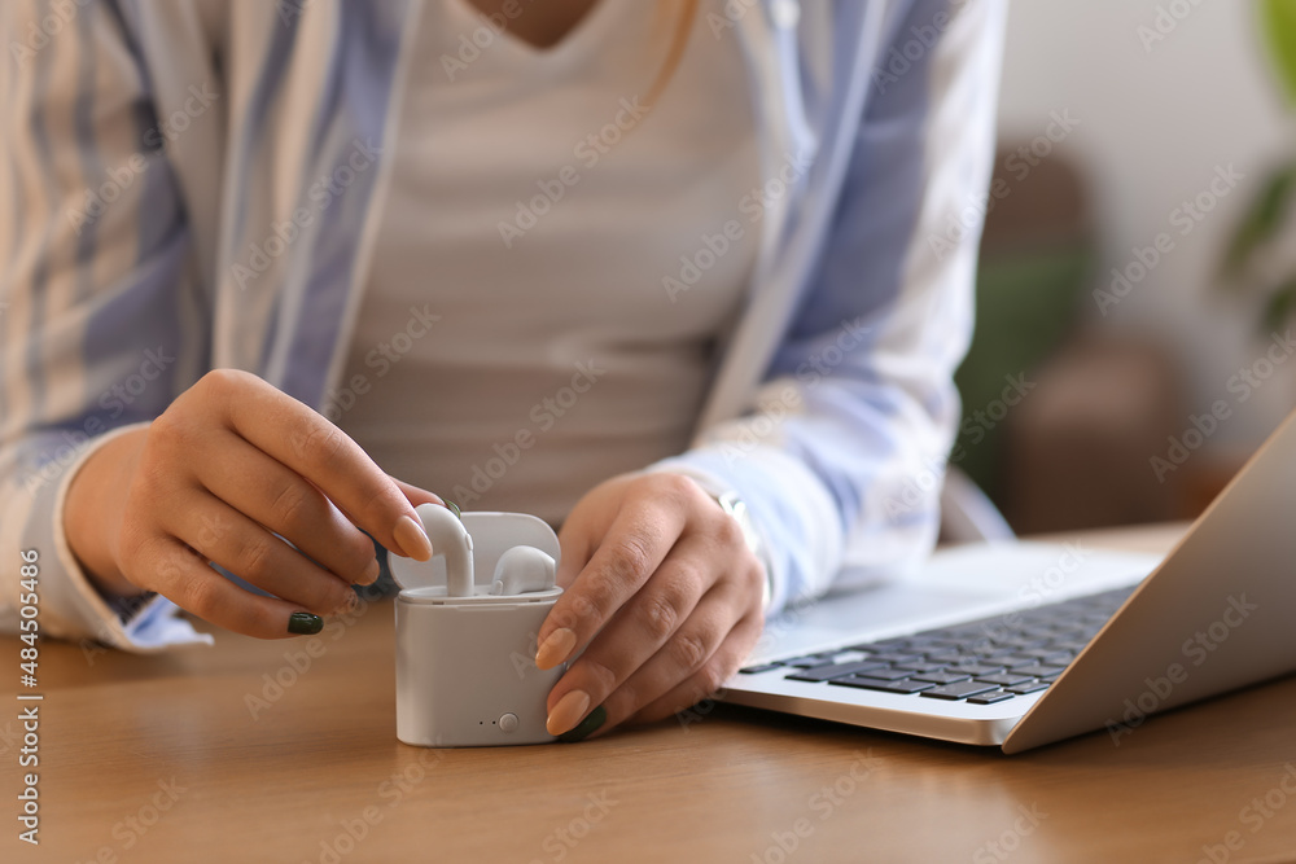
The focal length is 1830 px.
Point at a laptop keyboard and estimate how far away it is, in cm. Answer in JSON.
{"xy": [964, 656], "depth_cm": 60.6}
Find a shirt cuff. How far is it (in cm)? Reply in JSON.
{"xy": [100, 606], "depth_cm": 66.0}
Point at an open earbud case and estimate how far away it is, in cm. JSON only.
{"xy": [473, 631], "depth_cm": 53.3}
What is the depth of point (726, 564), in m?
0.596
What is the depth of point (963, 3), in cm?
88.0
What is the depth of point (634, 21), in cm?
85.1
